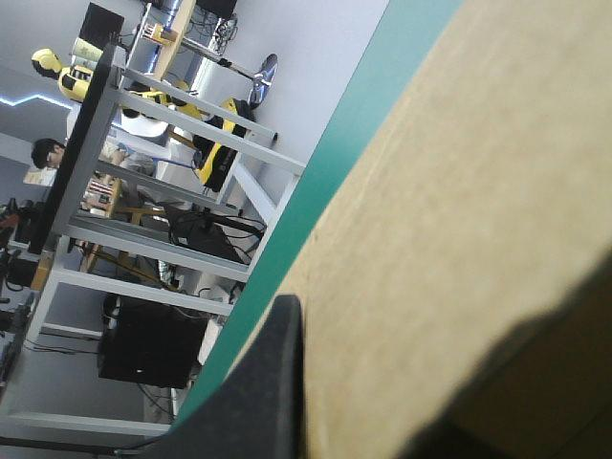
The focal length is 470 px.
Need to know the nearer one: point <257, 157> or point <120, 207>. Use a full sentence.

Of point <257, 157> and point <120, 207>, the lower depth value goes to point <257, 157>.

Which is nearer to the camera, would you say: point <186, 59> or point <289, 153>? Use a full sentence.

Of point <289, 153> and point <186, 59>, the one nearer the lens is point <289, 153>.

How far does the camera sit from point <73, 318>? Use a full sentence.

The range from the camera to point <73, 318> is 9.6 feet.

